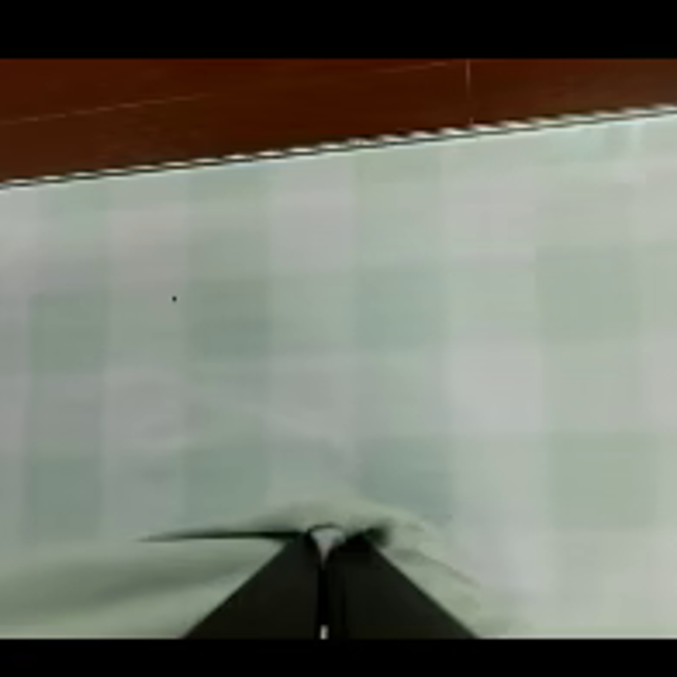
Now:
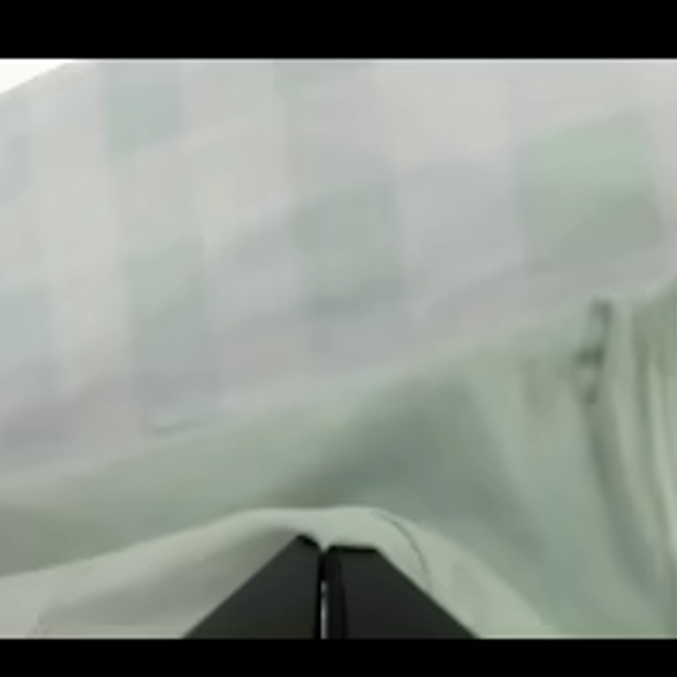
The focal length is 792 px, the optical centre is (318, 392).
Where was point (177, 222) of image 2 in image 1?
[81, 422]
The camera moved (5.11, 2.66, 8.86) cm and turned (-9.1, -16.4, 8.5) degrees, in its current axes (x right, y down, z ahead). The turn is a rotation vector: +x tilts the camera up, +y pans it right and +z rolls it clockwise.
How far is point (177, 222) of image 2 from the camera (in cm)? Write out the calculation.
Same point in image 1: (81, 422)
Lens distortion: small
Corrected for the turn = (81, 422) rotated by (9.1, 16.4, -8.5) degrees = (311, 314)
Disparity in x = 311 - 177 = 134 px
Pixels from centre = 311 - 318 = -7 px
Depth = (focal length · move right - pixels from centre · move ahead) / disparity = (792 · 5.11 - (-7) · 8.86) / 134 = (4047.12 - (-62.02)) / 134 = 4109.14 / 134 = 30.7 cm
